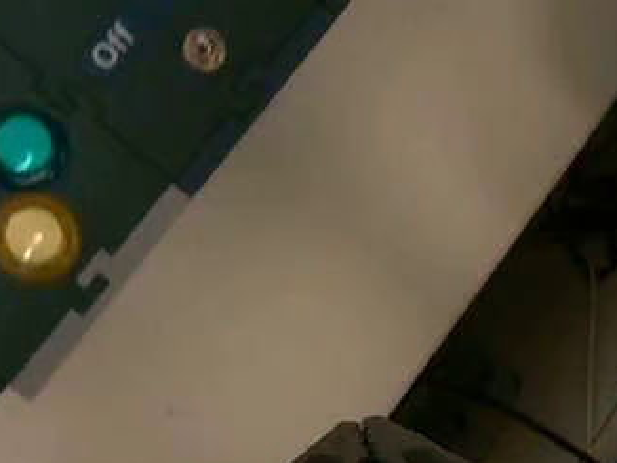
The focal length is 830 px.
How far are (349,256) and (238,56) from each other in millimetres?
137

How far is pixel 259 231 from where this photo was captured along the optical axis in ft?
1.387

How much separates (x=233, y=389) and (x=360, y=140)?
147mm

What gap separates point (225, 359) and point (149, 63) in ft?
0.510

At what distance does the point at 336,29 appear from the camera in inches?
17.50

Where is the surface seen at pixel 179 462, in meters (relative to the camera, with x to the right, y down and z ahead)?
(-0.063, 0.115, 0.400)

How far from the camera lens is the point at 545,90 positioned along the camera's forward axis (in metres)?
0.478

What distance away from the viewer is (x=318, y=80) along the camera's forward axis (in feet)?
1.441

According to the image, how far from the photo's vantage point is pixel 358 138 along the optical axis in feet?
1.453

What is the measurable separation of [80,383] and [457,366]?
16.49 inches

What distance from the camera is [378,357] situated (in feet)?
1.426

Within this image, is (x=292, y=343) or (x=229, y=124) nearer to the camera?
(x=229, y=124)

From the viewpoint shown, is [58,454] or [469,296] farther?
[469,296]

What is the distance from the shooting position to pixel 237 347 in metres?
0.414

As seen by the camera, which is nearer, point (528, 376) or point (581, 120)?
point (581, 120)

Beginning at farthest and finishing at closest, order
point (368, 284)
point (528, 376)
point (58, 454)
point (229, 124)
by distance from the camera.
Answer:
point (528, 376) > point (368, 284) > point (58, 454) > point (229, 124)

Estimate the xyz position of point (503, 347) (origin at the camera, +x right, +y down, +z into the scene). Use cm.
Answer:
(17.2, 10.3, 71.7)

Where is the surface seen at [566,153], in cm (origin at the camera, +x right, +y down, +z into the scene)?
(14.8, -4.4, 47.8)

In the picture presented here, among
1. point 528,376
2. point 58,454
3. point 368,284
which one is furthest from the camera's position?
point 528,376

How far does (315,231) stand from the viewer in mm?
431

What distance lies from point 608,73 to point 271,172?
8.41 inches

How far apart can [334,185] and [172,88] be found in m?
0.130

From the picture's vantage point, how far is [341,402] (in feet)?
1.400
